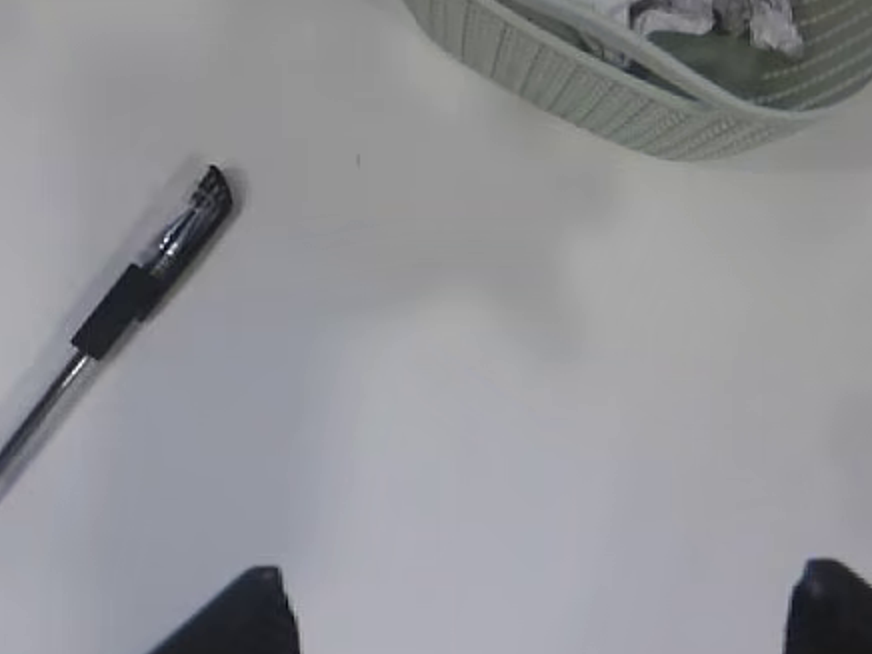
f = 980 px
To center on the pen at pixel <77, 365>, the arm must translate left.
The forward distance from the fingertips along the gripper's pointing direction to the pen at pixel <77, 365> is 6.9 inches.
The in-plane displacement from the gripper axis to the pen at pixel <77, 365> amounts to 5.3 inches to the left and 1.7 inches down.
